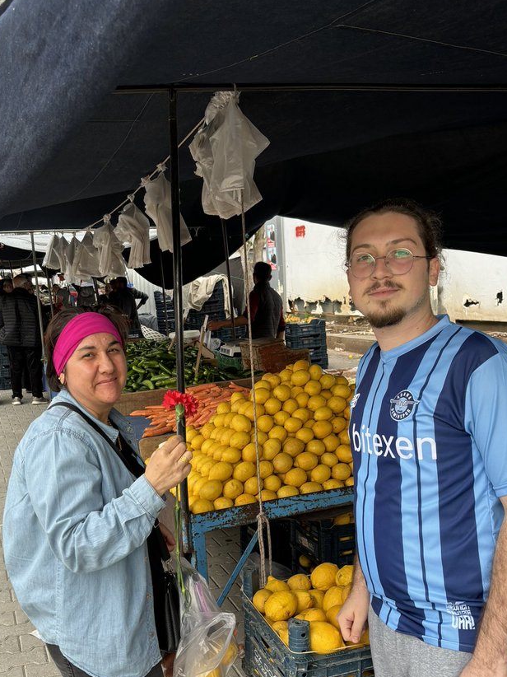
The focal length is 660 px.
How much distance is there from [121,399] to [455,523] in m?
4.96

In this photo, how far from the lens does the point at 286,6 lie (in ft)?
5.55

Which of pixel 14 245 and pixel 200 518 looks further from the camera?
pixel 14 245

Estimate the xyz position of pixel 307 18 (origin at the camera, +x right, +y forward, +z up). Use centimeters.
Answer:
(14, 180, 83)

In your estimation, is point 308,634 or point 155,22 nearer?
point 155,22

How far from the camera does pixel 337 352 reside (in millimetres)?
16420

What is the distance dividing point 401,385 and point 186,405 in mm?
939

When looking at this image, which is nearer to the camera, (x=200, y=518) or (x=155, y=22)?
(x=155, y=22)

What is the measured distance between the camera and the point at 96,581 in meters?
1.88

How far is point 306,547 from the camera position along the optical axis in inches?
170

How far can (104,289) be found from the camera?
708 inches

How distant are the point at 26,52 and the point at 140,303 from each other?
59.1 ft

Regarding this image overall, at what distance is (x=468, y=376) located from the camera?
1678 mm

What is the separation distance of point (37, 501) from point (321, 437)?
218 centimetres

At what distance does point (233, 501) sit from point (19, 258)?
10.8 metres

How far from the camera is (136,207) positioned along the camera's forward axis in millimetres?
7338

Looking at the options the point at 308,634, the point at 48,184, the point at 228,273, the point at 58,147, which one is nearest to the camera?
the point at 58,147

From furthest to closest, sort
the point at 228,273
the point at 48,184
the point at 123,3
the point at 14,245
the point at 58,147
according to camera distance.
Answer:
the point at 14,245 > the point at 228,273 > the point at 48,184 > the point at 58,147 > the point at 123,3

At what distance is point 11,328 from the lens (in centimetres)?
1129

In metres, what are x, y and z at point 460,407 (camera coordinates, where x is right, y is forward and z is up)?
(0.52, 1.67, -0.18)

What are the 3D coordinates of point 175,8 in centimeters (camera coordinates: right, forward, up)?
(-13, 115, 55)

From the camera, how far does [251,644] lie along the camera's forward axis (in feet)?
7.78

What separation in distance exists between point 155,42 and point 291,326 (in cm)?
701
